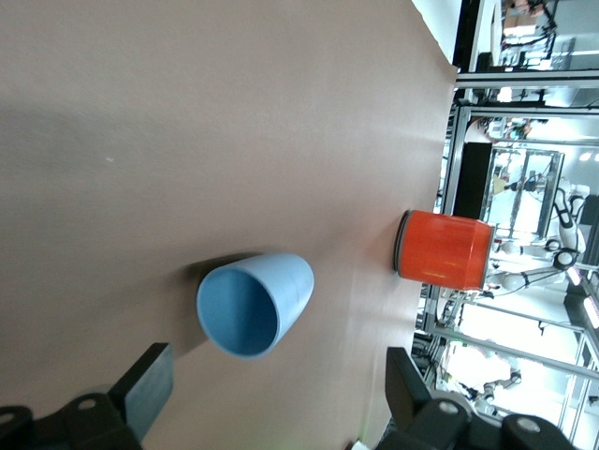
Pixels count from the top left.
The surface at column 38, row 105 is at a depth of 18.1 cm.
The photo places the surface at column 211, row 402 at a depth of 34.7 cm.
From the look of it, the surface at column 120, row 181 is 22.6 cm from the camera.
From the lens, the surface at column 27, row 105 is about 17.7 cm away.
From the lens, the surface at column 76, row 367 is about 22.1 cm away.
